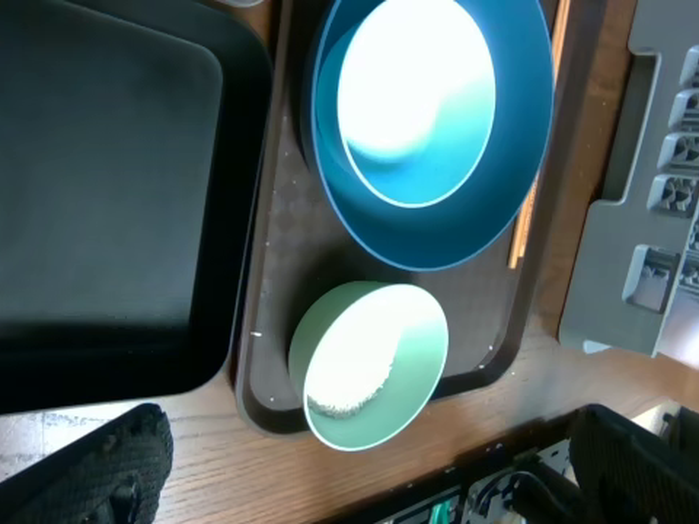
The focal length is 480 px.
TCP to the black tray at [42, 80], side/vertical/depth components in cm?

Left 14.6 centimeters, then up 5.3 centimeters, then forward 15.3 centimeters.

